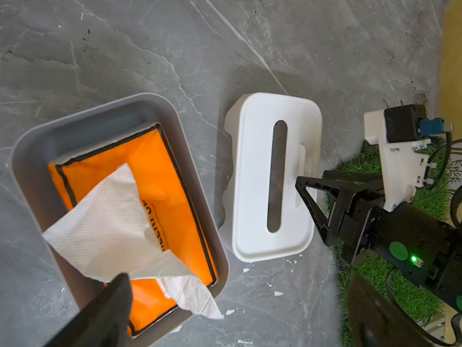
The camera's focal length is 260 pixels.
Q1. I need to know whether the white tissue paper at x=102, y=237 is less than 200 mm from the hand's fingertips. Return a boolean.
A1. true

Q2. What's the approach distance from the fingertips to the grey bin at x=79, y=135, in mm? Roughly is fine.
A2. approximately 178 mm

Q3. Should the end effector go left or right so it's aligned with the grey bin at x=79, y=135?
A3. left

